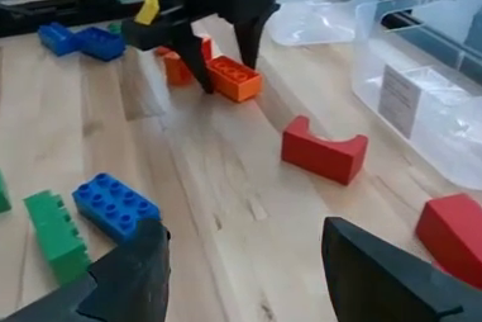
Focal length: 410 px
In the gripper's camera frame, the direction toward the red block at pixel (478, 254) is down.
Measured from the fingertips, the blue block at pixel (110, 203) is twenty centimetres away.
The red block at pixel (478, 254) sits twenty-three centimetres from the camera.
The left/right gap between the gripper fingers and the red block at pixel (478, 254) measures fourteen centimetres right.
